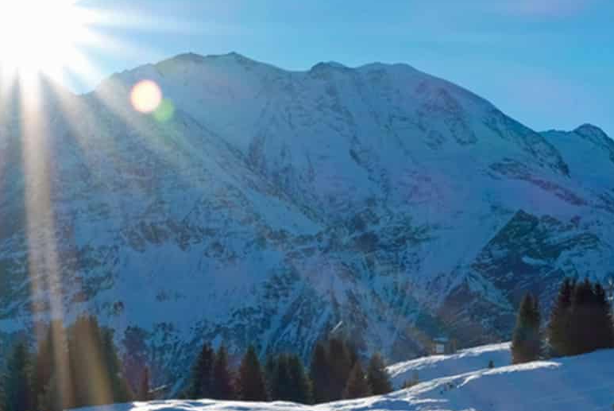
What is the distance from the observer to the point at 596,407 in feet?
185

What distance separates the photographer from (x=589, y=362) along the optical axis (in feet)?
220

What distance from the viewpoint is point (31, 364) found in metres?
69.6

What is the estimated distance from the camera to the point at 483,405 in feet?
195

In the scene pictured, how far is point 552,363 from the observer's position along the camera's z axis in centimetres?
6748

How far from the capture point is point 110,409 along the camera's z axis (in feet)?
191

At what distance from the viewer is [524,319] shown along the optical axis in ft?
253

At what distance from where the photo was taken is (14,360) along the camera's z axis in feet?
229

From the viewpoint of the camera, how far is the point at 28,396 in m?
68.4
